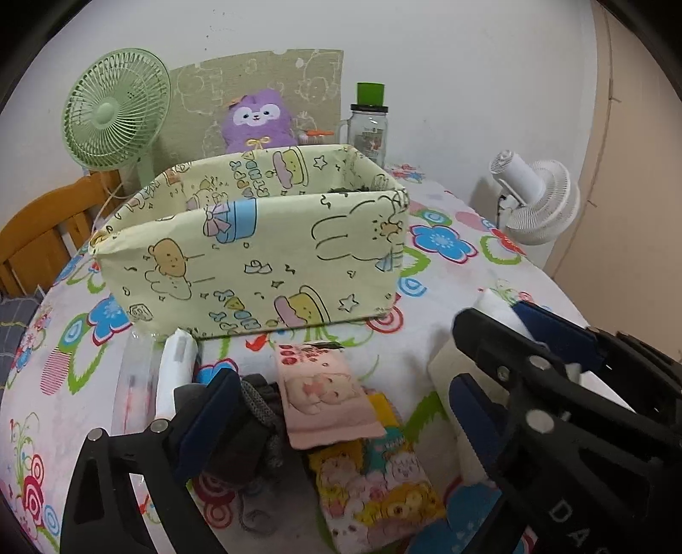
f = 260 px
Q1. Is the pale yellow cartoon-print fabric box located at (255, 252) nearer to the camera than the spot at (301, 287), or the other way round?
A1. pale yellow cartoon-print fabric box located at (255, 252)

Q2. Kindly provide the distance between the pale yellow cartoon-print fabric box located at (255, 252) and the spot at (347, 467). In cm, please. Round it. Just the number.
A2. 12

Q3. i need the depth for the spot at (347, 467)
In cm, please. Round it. Just the number.
A3. 10

Q4. For this image, determine the depth of the spot at (207, 204). In cm, please. Round it. Just the number.
A4. 24

Q5. The spot at (429, 157) or the spot at (301, 277): which one is nearer the camera?
A5. spot at (301, 277)

